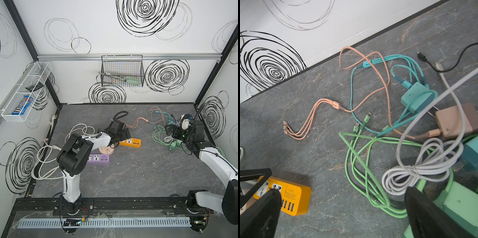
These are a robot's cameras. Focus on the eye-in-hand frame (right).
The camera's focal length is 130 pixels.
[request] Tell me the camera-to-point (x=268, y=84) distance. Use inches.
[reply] 22.6 inches
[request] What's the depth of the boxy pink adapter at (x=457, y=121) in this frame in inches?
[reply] 8.3 inches
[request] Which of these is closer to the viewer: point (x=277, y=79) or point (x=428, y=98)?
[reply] point (x=428, y=98)
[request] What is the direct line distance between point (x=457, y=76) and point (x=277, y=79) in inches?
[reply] 24.3 inches
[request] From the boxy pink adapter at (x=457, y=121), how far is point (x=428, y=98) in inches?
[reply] 2.0 inches
